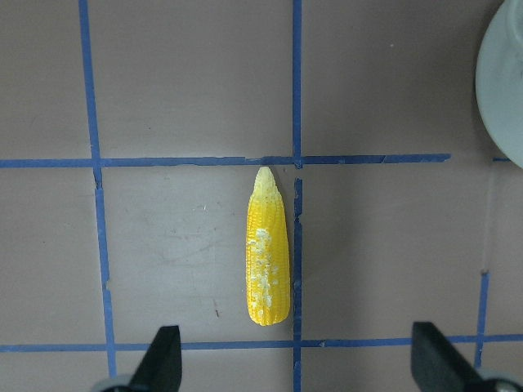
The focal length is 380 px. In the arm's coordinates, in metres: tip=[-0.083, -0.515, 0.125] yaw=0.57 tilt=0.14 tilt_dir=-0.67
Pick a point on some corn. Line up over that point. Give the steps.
Corn: pixel (267, 278)
Spot straight below the gripper: (265, 194)
Error right in the picture ≈ 0.000 m
Error up in the picture ≈ -0.089 m
Picture right, in the arm's axes = (cos(yaw), sin(yaw)) = (cos(0.57), sin(0.57)) = (0.842, 0.540)
Picture up, in the arm's axes = (-sin(yaw), cos(yaw)) = (-0.540, 0.842)
Move = error right × picture right + error up × picture up = 0.000 × (0.842, 0.540) + (-0.089) × (-0.540, 0.842) = (0.048, -0.075) m
Goal = tip + move = (-0.083, -0.515) + (0.048, -0.075) = (-0.035, -0.590) m
Distance to move = √(0.048² + (-0.075)²) = 0.089 m
Lined up before the move (within 0.02 m)? 0.089 ≥ 0.02, so no
